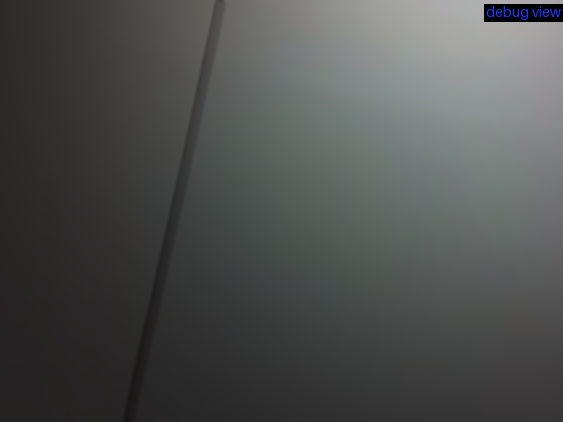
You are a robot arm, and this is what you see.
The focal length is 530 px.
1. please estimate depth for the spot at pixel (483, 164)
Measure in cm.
40.7
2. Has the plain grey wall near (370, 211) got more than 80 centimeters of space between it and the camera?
No.
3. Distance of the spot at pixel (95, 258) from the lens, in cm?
36.0
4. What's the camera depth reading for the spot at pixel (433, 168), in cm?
40.3
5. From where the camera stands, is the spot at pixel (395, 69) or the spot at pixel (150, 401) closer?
spot at pixel (150, 401)
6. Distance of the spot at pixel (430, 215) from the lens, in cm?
39.2
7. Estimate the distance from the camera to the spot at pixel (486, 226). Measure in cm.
39.5
